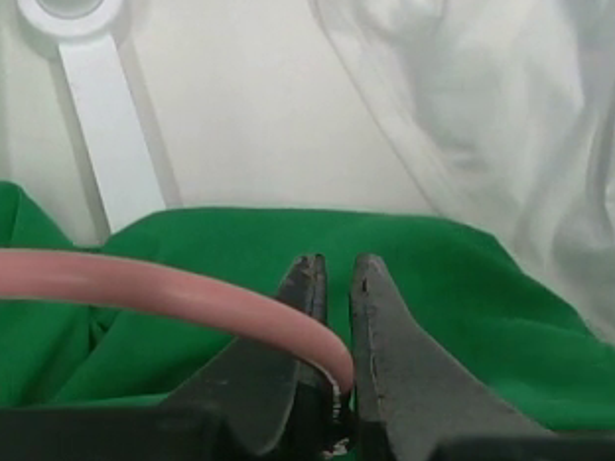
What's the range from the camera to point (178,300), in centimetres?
8.3
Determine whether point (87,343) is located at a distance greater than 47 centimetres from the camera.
No.
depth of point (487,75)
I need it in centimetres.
40.2
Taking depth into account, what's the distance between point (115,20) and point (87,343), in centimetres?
16.8
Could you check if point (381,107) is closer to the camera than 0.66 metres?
Yes.
